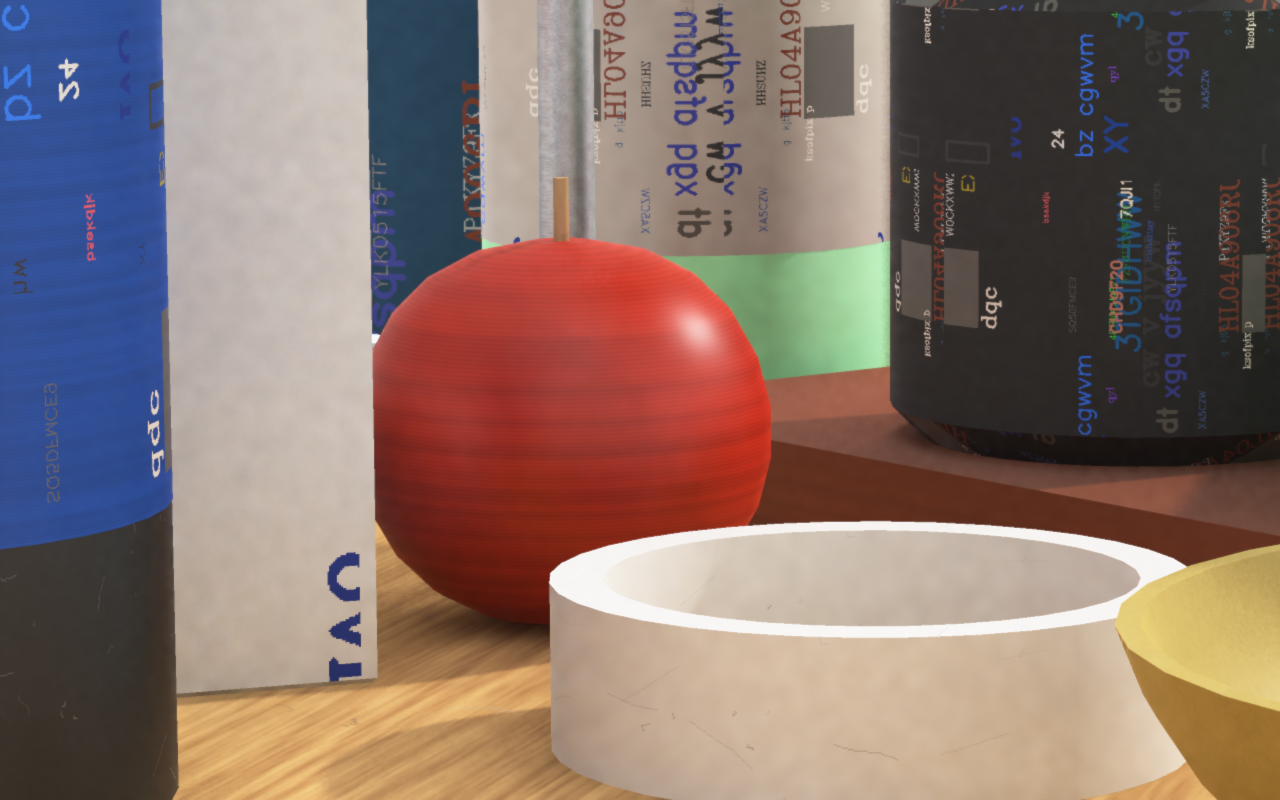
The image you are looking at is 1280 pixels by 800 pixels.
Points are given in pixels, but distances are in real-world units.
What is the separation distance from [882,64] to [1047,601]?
0.890 ft

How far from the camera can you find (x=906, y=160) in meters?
0.807

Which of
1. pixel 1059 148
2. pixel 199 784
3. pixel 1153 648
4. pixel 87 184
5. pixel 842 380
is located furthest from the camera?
pixel 842 380

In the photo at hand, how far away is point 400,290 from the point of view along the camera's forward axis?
3.399 feet

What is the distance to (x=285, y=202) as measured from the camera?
0.681 m

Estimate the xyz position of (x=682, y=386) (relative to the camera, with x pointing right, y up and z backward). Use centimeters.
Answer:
(0.7, 0.2, -71.5)

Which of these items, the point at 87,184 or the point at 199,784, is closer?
the point at 87,184

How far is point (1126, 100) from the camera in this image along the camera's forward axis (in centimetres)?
77.6

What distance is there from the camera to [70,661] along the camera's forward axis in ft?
1.946

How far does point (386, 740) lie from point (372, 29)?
1.305 ft

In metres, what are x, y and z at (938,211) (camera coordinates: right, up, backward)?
(0.052, 0.033, -0.798)

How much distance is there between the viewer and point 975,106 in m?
0.788

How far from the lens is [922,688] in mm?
605

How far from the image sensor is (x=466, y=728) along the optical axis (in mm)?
664

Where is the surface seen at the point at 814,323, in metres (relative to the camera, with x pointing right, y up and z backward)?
(0.035, 0.015, -0.921)

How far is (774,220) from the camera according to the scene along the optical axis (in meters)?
0.914

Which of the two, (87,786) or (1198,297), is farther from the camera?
(1198,297)

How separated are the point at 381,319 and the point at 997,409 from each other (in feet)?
0.904

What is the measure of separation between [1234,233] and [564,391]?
0.137 meters

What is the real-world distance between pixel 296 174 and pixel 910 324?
163 mm

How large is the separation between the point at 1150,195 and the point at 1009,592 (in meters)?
0.120

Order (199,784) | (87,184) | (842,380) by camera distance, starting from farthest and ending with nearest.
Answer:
1. (842,380)
2. (199,784)
3. (87,184)
